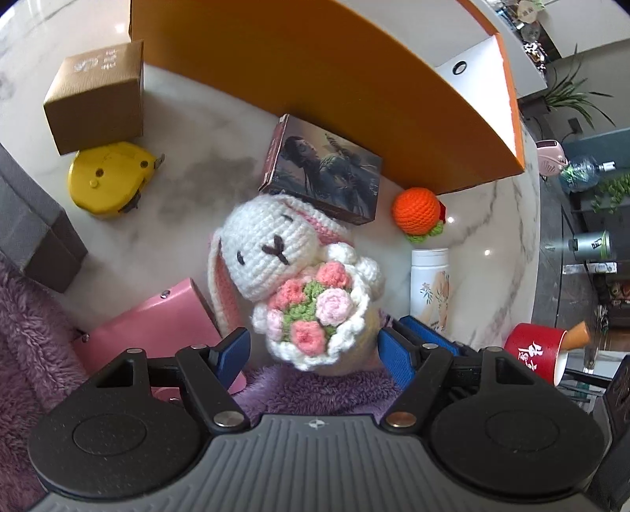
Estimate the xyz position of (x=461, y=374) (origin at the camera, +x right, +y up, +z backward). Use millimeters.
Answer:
(50, -38, -87)

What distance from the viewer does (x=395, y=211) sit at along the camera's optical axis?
9.62 inches

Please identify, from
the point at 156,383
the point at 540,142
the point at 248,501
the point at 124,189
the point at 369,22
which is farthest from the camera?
the point at 540,142

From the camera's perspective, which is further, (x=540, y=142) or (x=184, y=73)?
(x=540, y=142)

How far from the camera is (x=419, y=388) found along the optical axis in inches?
2.87

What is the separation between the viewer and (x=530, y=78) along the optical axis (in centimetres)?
113.8

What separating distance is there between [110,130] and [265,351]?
0.18 m

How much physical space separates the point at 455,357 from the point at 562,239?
98.40 inches

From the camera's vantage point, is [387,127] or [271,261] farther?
[387,127]

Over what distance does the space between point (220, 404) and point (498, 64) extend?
36.0cm

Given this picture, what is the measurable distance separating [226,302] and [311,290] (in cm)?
5.8

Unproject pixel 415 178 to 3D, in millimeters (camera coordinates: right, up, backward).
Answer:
(88, 75, -241)

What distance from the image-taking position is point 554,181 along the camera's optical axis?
5.534ft

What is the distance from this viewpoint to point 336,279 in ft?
0.45

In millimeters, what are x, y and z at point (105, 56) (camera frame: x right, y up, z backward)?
(-123, 122, -105)

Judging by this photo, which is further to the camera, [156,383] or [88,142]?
[88,142]

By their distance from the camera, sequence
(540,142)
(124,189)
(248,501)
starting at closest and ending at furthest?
(248,501)
(124,189)
(540,142)

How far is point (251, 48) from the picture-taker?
142mm

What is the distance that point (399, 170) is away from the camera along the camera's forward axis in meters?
0.24

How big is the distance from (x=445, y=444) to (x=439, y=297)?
0.22 m

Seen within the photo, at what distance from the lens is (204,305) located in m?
0.16

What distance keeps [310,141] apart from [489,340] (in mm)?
337

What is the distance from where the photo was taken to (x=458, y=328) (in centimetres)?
30.2
